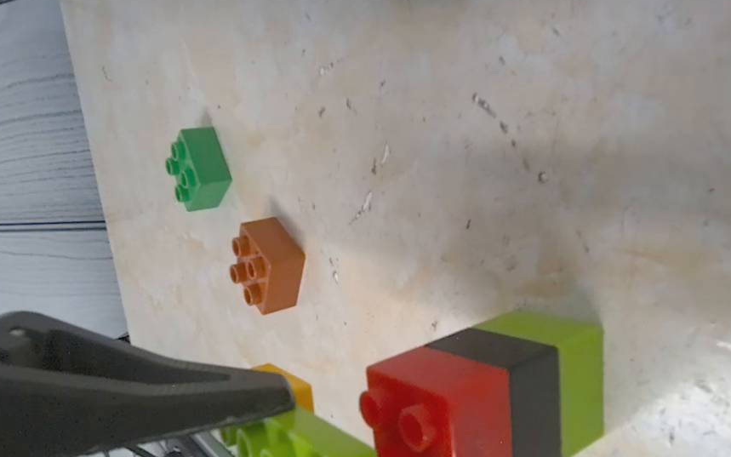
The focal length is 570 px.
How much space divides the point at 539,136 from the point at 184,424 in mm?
112

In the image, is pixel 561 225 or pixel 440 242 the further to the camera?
pixel 440 242

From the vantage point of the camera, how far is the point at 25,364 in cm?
13.3

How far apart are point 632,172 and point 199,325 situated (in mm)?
360

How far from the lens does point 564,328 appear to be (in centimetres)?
14.9

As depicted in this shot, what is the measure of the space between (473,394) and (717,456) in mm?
62

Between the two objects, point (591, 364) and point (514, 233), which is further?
point (514, 233)

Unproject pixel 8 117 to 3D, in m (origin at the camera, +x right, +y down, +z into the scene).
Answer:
(-0.357, -0.098, 0.609)

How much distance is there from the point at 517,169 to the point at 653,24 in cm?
4.8

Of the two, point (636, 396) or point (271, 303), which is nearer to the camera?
point (636, 396)

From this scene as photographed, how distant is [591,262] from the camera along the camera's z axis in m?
0.149

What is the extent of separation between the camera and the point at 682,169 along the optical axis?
0.127 metres

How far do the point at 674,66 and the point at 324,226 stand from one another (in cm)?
16.0

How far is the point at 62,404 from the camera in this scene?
0.353 feet

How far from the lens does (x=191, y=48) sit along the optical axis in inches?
13.47

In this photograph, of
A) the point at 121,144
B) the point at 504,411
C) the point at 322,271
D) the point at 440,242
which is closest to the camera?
the point at 504,411

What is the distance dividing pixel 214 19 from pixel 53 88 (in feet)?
1.306

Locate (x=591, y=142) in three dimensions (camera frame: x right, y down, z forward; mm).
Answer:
(57, -19, 145)

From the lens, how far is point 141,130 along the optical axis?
44.8 centimetres

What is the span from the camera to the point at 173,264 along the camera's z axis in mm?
455

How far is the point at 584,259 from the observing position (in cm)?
15.1

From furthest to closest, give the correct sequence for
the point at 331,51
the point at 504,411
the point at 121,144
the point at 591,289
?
1. the point at 121,144
2. the point at 331,51
3. the point at 591,289
4. the point at 504,411

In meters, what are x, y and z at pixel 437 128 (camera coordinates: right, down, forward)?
(0.024, -0.028, 0.189)
